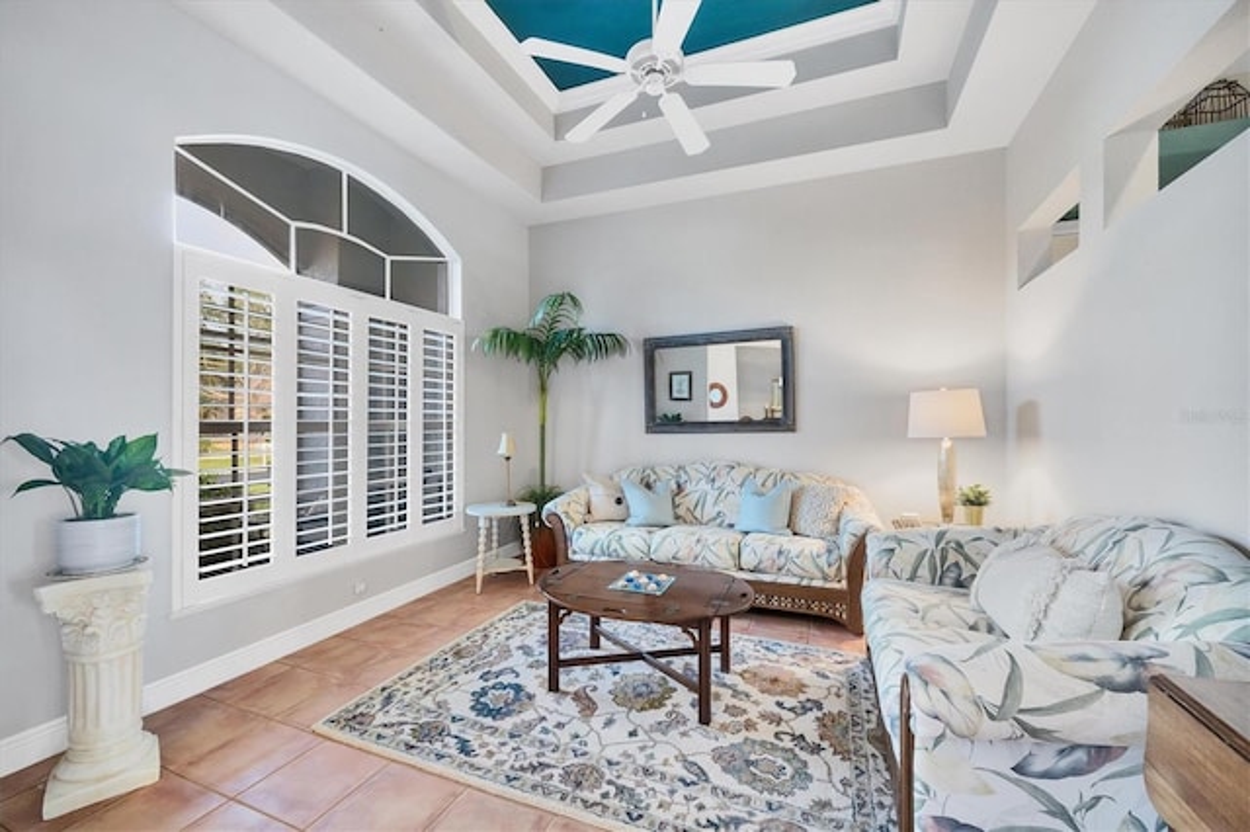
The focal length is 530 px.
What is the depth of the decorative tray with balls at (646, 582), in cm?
255.9
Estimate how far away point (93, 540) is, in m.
1.891
